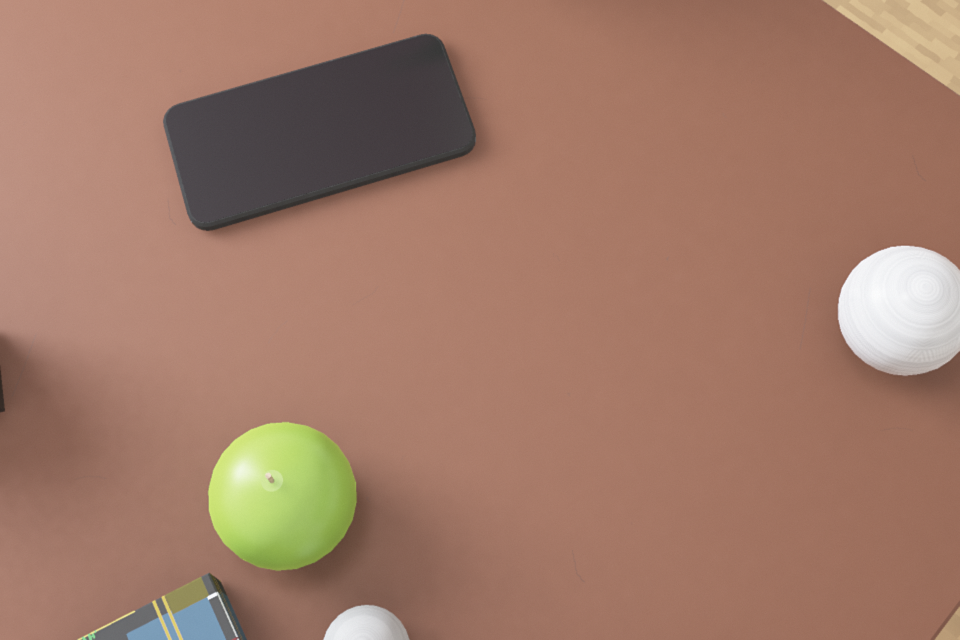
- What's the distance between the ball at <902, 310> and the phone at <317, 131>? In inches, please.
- About 12.3 inches.
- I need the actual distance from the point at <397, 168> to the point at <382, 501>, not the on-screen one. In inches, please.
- About 7.0 inches.
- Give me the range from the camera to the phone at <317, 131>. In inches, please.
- About 26.8 inches.
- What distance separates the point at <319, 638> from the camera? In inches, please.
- About 23.5 inches.
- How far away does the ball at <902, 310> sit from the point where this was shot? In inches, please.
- About 23.1 inches.
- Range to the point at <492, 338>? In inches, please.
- About 25.5 inches.
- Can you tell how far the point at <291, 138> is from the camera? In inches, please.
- About 26.7 inches.
